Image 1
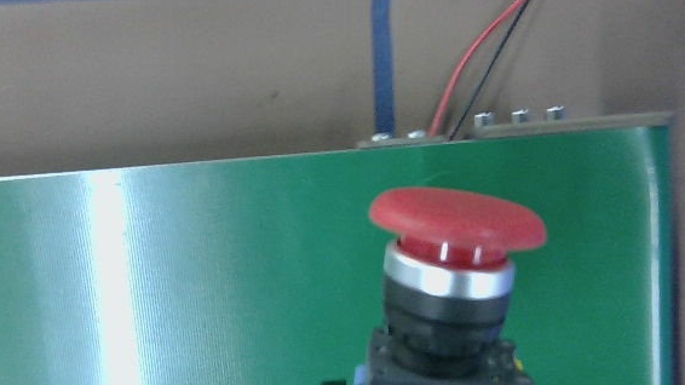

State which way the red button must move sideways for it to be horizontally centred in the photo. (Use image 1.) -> Left
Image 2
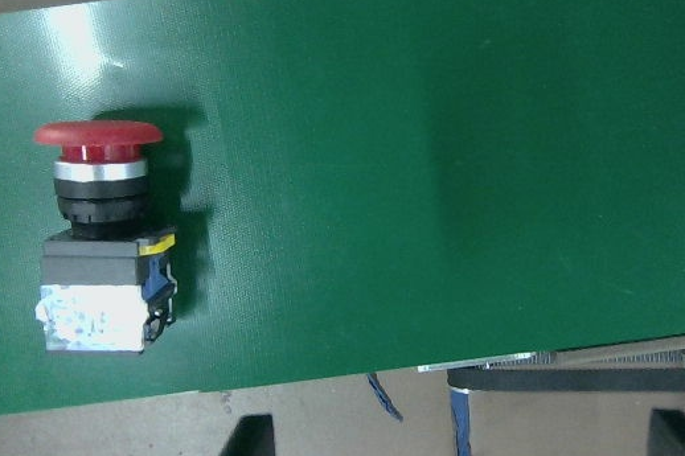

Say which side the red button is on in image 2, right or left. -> Left
